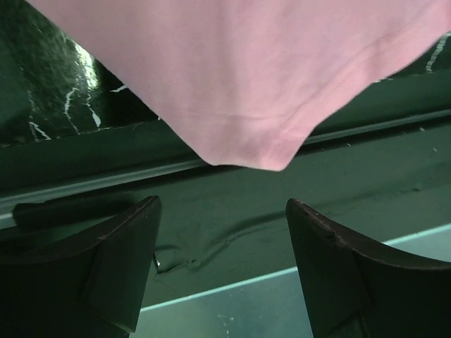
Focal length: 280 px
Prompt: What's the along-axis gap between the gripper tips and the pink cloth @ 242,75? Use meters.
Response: 0.050 meters or so.

